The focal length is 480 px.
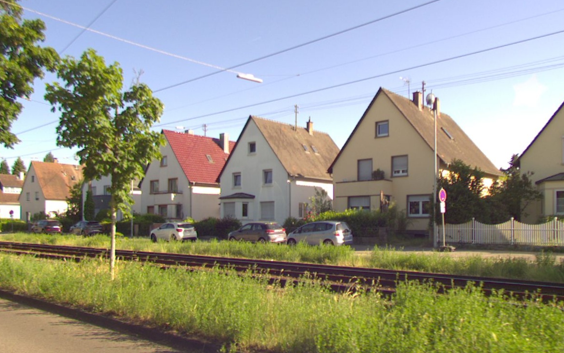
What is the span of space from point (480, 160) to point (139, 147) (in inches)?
1405

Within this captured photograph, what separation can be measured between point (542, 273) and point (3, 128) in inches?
636

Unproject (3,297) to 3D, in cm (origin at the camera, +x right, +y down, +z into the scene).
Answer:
(-553, 232, 947)

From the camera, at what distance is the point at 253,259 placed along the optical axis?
18461mm

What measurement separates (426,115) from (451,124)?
5.13 metres

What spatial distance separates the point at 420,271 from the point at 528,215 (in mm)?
17230

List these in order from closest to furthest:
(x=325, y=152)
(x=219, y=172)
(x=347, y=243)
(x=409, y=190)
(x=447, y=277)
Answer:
(x=447, y=277) → (x=347, y=243) → (x=409, y=190) → (x=325, y=152) → (x=219, y=172)

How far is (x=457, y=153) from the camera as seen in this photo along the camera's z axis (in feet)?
119

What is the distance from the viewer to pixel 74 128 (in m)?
9.55

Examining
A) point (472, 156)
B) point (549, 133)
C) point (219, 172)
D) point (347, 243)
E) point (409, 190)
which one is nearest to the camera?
point (347, 243)

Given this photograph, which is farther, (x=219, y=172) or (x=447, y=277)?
(x=219, y=172)

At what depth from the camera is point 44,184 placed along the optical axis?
77.0 metres

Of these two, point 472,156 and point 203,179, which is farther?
point 203,179

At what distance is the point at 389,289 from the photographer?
11047 mm

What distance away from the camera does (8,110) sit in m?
15.5

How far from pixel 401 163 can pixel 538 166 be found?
29.0ft

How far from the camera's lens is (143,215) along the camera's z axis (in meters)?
54.8

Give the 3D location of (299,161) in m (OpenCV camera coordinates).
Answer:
(1.61, -1.27, 43.80)

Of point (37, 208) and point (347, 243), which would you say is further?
point (37, 208)

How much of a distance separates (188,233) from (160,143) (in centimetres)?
2524

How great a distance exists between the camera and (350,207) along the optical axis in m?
34.6

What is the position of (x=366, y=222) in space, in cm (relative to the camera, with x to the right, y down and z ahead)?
(501, 262, 2822)

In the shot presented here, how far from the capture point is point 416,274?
1359 centimetres
